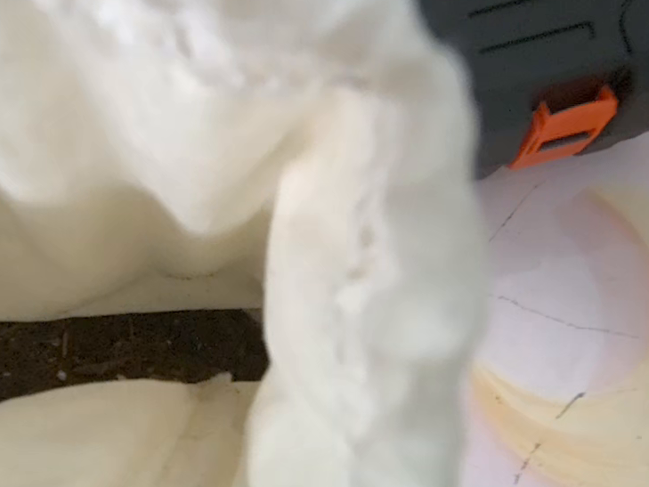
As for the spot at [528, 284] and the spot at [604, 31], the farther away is the spot at [528, 284].
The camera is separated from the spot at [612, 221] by 35 cm.
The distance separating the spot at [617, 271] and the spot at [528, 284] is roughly 5 cm.
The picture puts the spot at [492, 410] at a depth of 32 cm.
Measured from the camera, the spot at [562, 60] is 28 cm away.
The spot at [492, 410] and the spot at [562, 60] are 16 cm apart.
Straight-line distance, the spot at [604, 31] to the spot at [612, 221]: 10 cm.
